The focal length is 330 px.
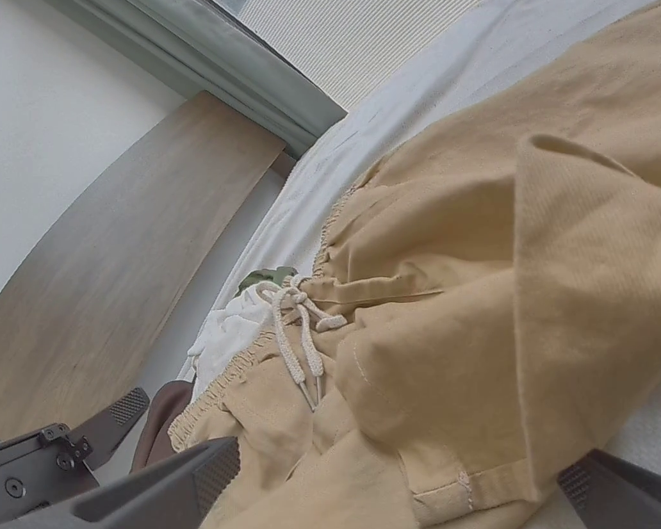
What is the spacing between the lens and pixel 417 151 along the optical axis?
270 millimetres

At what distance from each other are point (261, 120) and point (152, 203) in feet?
1.682

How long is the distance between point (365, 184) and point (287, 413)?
0.240 metres

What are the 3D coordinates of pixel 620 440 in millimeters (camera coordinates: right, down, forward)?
(82, 52, 65)

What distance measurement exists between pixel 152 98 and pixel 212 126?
10.45 inches

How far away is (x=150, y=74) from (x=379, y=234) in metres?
1.399

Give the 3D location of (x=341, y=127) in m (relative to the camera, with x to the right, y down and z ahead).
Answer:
(0.023, -0.409, 0.953)

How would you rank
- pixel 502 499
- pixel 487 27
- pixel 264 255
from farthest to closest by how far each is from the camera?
pixel 264 255 > pixel 487 27 > pixel 502 499

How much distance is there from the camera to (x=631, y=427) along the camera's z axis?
0.064m

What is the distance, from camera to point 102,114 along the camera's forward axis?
0.973m

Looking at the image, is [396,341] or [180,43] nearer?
[396,341]

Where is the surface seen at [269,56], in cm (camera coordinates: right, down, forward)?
(-22.5, -70.0, 102.8)

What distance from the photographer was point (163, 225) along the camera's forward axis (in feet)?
3.001

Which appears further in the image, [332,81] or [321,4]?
[332,81]

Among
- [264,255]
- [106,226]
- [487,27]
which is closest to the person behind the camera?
[487,27]

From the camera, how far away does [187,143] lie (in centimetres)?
106.4

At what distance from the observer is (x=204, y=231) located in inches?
38.29

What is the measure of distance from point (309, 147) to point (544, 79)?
1.130 meters

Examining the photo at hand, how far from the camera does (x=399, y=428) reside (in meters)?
0.114

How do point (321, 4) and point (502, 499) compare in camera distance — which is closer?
point (502, 499)

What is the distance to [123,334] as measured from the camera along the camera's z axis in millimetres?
746

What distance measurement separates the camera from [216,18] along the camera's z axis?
94.1 centimetres

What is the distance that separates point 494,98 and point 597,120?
92 mm
